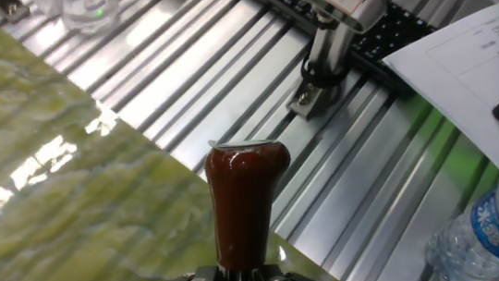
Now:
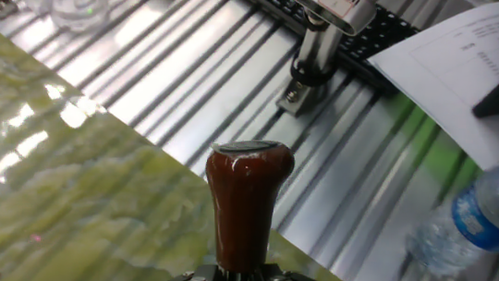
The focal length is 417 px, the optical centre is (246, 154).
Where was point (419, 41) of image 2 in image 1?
[437, 39]
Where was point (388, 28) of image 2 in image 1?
[403, 26]
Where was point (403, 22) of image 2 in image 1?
[419, 21]
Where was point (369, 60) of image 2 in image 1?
[383, 60]
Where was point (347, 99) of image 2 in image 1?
[362, 101]
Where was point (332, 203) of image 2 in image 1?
[345, 210]
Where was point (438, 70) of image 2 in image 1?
[457, 70]
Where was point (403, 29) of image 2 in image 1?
[419, 27]
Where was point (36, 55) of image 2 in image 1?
[46, 59]
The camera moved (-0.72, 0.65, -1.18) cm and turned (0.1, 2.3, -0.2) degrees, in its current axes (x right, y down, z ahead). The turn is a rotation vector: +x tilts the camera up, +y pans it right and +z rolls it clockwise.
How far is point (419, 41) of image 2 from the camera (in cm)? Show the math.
Match in image 1: (437, 39)
Lens distortion: small
With the camera's turn undone = (437, 39) rotated by (-0.1, -2.3, 0.2) degrees = (417, 42)
Shift in x = 417 - 419 = -2 px, too small to triangulate
Depth ≈ 50.9 cm
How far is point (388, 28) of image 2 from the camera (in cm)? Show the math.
Match in image 1: (403, 26)
Lens distortion: small
With the camera's turn undone = (403, 26) rotated by (-0.1, -2.3, 0.2) degrees = (385, 29)
Shift in x = 385 - 388 = -3 px, too small to triangulate
Depth ≈ 53.8 cm
